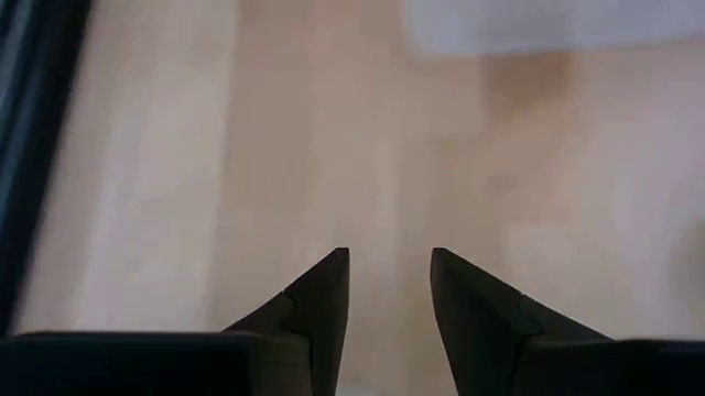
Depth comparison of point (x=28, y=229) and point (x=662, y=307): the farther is point (x=28, y=229).
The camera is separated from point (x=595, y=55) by 18.3 cm.
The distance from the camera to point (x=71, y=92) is 20.9 cm.
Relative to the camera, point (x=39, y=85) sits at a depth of 19.6 cm.
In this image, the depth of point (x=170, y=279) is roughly 17.4 cm.
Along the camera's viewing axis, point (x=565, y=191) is 16.7 cm out.
